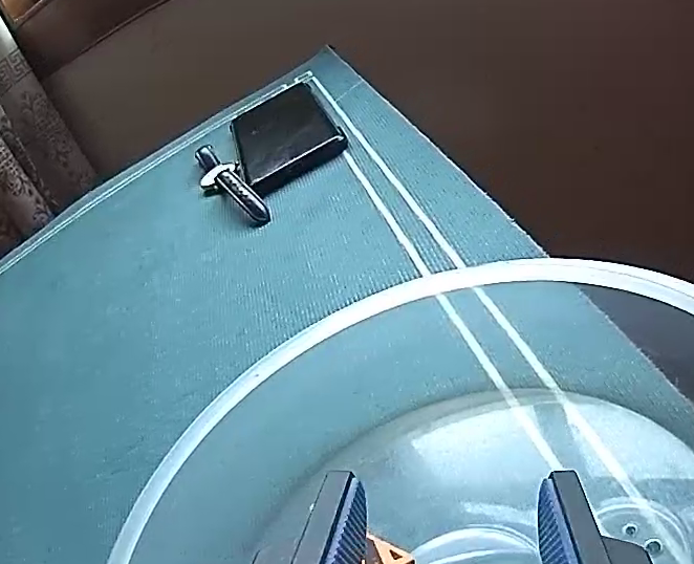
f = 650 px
1. What's the camera's distance to pixel [528, 113]? Report lengths in mm.
Maybe 704 mm.
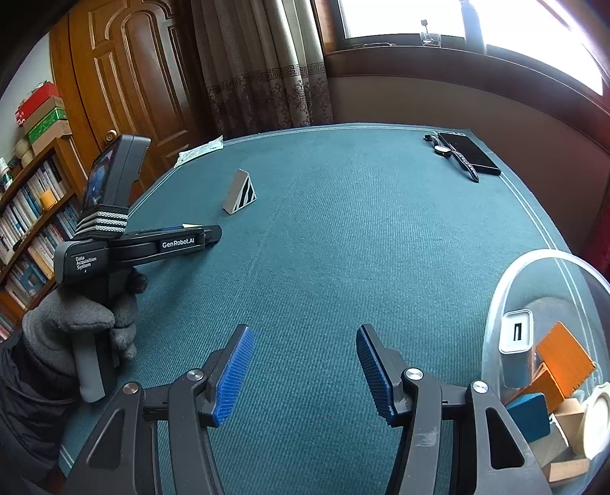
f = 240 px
2. What's the camera's distance to pixel [272, 270]? Report lengths in mm.
Maybe 210 mm.
